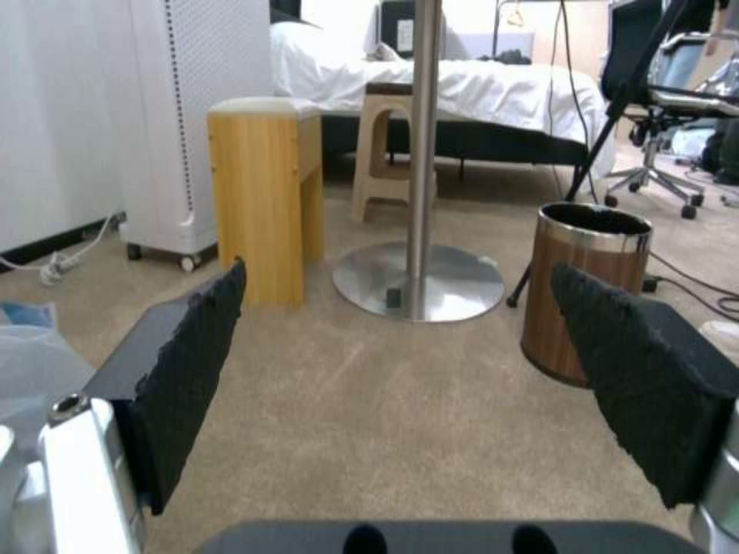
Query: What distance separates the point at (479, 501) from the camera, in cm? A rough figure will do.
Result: About 58 centimeters.
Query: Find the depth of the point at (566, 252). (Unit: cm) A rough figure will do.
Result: About 73 centimeters.
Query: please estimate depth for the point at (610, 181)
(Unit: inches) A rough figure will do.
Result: About 85 inches.
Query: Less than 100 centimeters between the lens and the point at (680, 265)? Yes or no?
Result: No.
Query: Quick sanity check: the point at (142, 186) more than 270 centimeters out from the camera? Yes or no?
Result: No.
